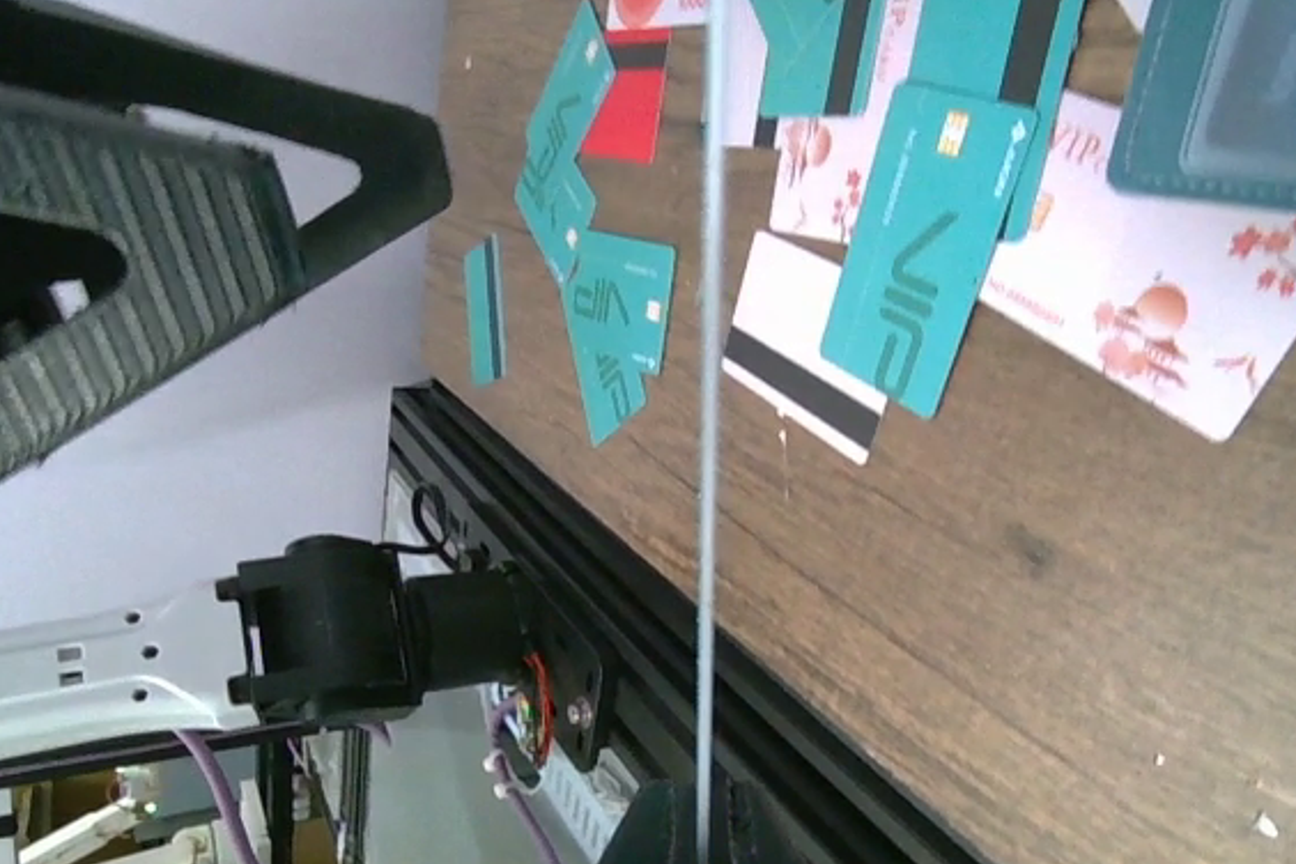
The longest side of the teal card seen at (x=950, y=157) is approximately 84 millimetres.
